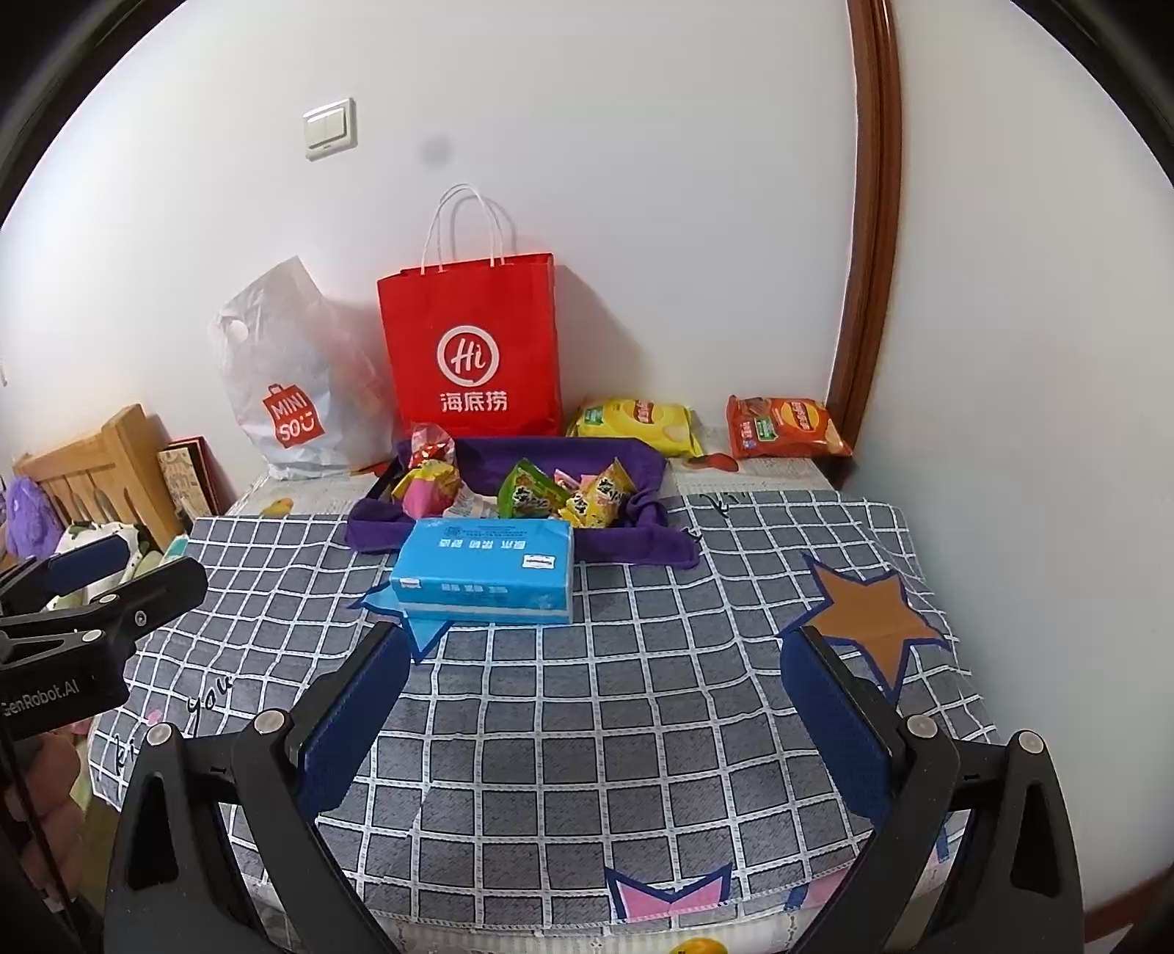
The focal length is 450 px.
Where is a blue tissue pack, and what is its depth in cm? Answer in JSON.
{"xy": [486, 570], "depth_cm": 36.0}
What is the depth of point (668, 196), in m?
0.51
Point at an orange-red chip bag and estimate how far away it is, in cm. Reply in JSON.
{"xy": [784, 425], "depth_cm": 63.6}
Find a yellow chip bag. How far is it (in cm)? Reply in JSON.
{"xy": [640, 423], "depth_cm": 63.1}
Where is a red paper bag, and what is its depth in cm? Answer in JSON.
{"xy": [471, 344], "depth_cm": 53.5}
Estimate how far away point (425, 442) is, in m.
0.55
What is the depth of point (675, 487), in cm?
56.3
